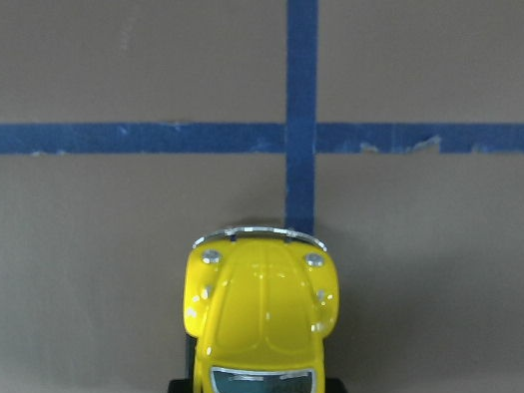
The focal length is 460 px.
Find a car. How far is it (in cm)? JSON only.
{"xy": [262, 299], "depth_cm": 13.2}
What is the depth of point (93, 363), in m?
0.164
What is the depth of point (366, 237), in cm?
16.0
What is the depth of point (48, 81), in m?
0.150
